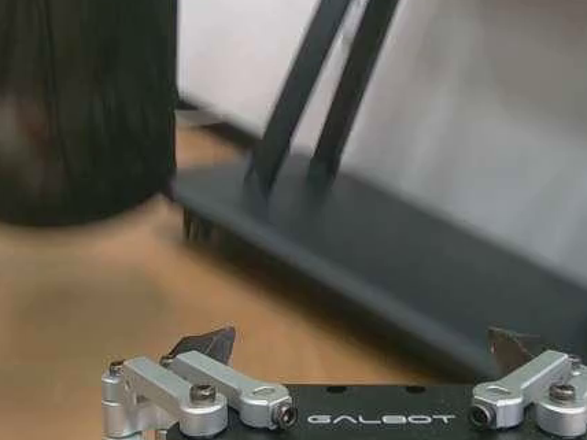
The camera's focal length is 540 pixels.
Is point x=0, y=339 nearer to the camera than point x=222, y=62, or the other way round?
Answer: point x=0, y=339
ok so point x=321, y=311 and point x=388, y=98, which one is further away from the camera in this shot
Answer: point x=388, y=98
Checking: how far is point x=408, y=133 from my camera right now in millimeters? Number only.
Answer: 922
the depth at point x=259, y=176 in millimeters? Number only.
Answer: 732
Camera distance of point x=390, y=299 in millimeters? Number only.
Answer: 548
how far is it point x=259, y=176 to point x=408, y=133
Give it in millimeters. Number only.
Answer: 323
